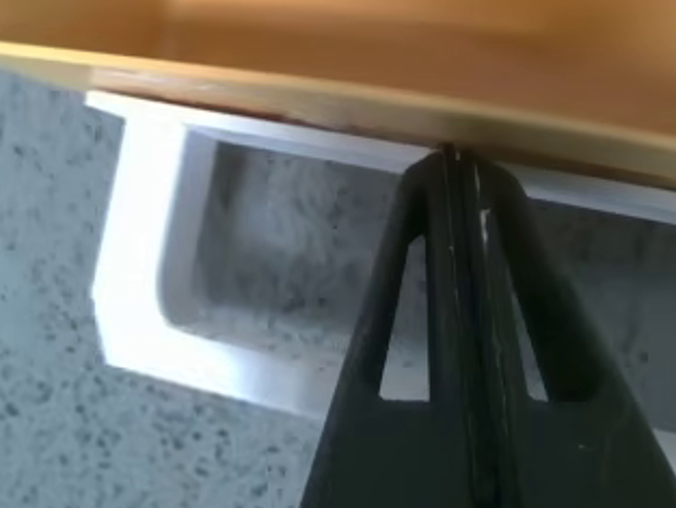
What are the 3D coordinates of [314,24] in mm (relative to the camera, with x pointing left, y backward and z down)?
(5, -159, -53)

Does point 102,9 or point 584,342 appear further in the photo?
point 102,9

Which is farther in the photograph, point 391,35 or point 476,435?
point 391,35

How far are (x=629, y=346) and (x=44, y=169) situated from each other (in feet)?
0.550

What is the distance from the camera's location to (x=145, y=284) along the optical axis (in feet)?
0.509

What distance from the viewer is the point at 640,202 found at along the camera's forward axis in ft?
0.403

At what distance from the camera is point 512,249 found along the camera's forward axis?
0.333 ft

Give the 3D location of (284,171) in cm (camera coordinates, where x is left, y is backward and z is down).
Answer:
(1.4, -18.8, -2.2)

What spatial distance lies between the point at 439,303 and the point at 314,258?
0.314ft

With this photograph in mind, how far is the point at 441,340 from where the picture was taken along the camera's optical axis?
88 millimetres

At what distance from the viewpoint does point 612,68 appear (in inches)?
5.53

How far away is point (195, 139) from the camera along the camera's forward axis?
0.159 metres

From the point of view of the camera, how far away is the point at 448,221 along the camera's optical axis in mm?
102

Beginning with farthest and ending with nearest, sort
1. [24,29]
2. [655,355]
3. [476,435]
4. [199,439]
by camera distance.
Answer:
[199,439] > [655,355] > [24,29] > [476,435]

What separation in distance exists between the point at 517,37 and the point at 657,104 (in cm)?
3.3

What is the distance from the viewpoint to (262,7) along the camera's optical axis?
163 millimetres

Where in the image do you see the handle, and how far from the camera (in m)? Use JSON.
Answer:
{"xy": [182, 323], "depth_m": 0.158}

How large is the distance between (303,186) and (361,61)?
0.140ft
